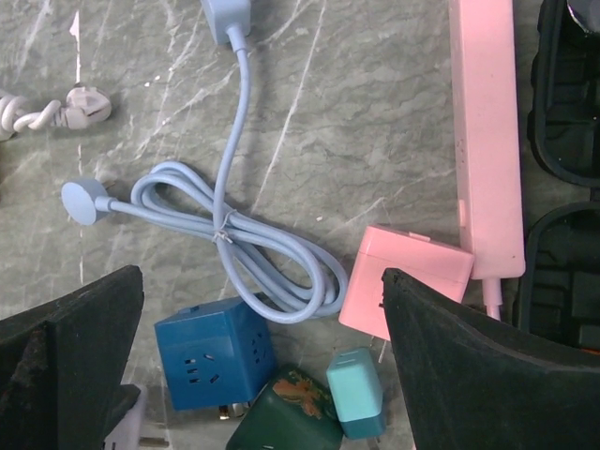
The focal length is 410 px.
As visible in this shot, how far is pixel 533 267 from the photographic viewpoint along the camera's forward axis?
0.805 ft

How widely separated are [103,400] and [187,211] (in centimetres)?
22.0

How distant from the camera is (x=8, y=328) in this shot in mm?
84

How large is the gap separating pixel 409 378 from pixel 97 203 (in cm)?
26.1

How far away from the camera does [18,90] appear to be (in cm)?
35.6

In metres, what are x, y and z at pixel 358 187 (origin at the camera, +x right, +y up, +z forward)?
(0.041, 0.026, 0.289)

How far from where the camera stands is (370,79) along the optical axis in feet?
0.93

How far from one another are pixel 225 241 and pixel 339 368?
0.11 m

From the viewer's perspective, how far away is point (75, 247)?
0.35 meters

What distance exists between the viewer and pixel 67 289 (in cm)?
34.9

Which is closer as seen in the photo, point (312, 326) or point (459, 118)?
point (459, 118)

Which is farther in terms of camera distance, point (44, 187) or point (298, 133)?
point (44, 187)

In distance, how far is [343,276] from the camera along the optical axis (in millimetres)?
277

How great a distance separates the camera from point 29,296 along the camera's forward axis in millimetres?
360

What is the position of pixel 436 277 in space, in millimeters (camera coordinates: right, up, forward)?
(73, -28, 223)

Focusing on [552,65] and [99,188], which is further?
[99,188]

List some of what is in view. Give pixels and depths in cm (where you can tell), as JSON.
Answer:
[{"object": "pink adapter", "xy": [418, 257], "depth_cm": 22.5}, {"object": "dark green adapter", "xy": [284, 427], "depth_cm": 24.4}, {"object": "coiled light-blue cable", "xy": [247, 244]}, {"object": "pink power strip", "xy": [486, 141], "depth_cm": 22.8}]

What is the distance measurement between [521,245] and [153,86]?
28.7cm
